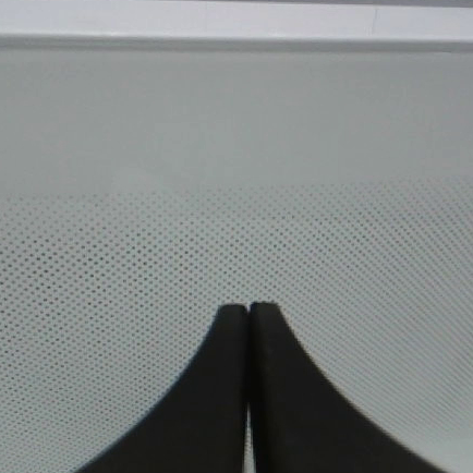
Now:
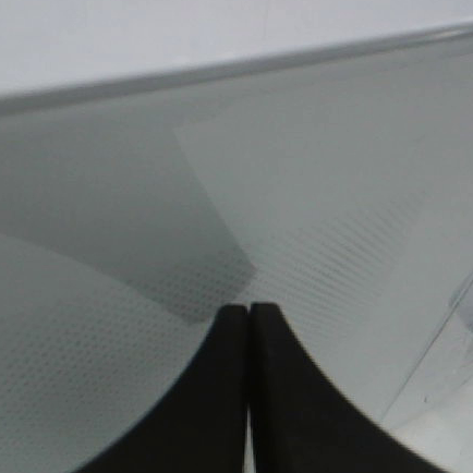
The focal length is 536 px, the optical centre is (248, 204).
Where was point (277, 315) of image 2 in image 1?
on the gripper
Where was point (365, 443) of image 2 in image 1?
on the gripper
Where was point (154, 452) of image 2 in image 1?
on the gripper
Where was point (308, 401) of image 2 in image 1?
on the gripper
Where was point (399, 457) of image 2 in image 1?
on the gripper
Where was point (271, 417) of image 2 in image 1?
on the gripper
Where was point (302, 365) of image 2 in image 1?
on the gripper
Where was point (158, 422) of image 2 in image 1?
on the gripper
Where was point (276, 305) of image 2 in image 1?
on the gripper
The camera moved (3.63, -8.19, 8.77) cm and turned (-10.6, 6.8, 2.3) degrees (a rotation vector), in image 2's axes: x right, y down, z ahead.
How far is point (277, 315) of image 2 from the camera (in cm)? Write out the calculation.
In image 1: it moves with the camera, so can't triangulate
Depth ≈ 11.0 cm
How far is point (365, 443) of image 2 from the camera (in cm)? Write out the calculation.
In image 1: it moves with the camera, so can't triangulate
Depth ≈ 6.8 cm
